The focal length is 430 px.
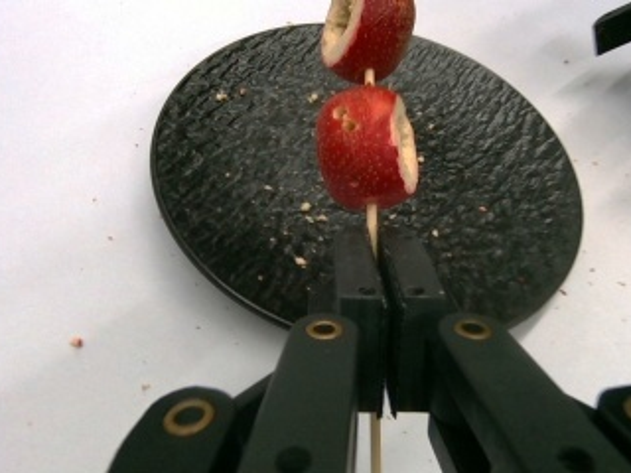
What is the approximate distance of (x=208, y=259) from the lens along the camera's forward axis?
165mm

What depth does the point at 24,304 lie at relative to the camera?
0.561 ft

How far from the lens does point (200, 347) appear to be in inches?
6.63

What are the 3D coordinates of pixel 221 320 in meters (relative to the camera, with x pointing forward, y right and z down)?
(0.176, -0.038, 0.034)

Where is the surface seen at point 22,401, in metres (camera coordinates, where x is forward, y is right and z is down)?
(0.152, -0.102, 0.058)

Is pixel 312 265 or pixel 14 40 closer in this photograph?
pixel 312 265

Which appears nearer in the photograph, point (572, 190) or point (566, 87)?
point (572, 190)

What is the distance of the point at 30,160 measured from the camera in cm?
21.0

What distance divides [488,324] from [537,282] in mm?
124

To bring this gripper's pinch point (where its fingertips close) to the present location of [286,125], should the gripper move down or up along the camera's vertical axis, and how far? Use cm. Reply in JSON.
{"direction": "up", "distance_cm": 6.7}

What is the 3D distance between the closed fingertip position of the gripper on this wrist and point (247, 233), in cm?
8.2

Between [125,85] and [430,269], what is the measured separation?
0.746ft

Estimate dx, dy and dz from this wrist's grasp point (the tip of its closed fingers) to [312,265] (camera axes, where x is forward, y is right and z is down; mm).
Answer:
(66, -15, 4)

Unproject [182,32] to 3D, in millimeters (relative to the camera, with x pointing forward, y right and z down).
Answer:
(279, -86, -132)

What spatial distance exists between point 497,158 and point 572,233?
0.06m

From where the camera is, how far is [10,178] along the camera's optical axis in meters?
0.20

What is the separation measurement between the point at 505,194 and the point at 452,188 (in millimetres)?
27

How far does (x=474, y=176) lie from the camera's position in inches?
8.70

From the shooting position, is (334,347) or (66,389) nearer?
(334,347)

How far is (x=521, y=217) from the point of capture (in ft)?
0.67

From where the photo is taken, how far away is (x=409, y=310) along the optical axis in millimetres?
75

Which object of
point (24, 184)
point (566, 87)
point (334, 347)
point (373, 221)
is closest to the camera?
point (334, 347)

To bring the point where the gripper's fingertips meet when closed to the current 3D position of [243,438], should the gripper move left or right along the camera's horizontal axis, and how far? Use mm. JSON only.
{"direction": "left", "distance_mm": 24}

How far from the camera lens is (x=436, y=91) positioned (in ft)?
0.83

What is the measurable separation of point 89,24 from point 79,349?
215 mm

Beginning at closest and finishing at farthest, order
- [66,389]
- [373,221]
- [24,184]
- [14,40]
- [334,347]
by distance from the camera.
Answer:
[334,347], [373,221], [66,389], [24,184], [14,40]
